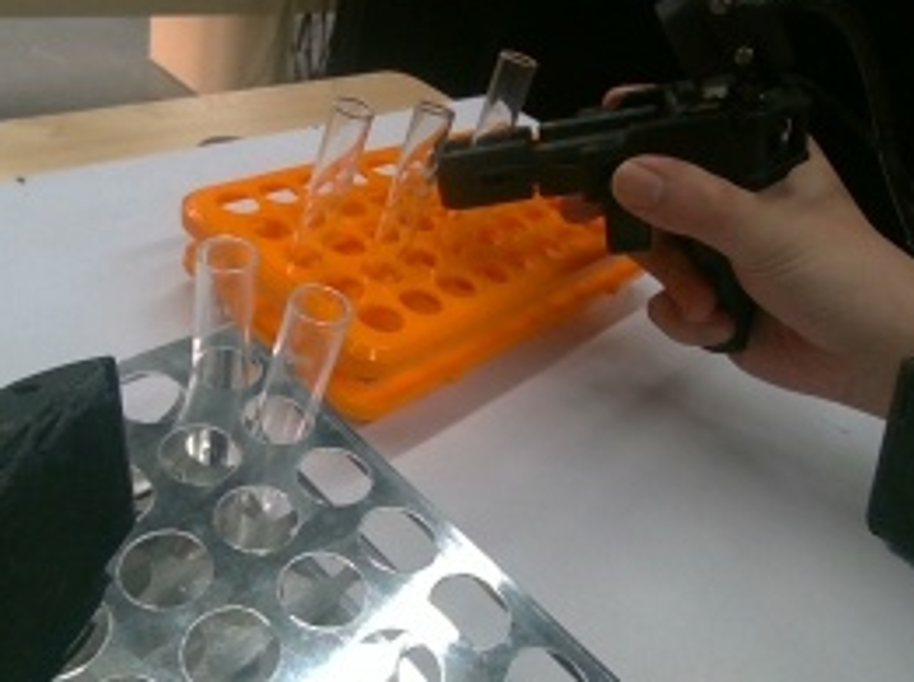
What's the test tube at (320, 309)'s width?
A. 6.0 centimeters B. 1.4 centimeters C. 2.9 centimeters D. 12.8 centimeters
B.
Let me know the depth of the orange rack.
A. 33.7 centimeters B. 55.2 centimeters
A.
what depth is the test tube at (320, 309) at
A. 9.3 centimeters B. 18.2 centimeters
B.
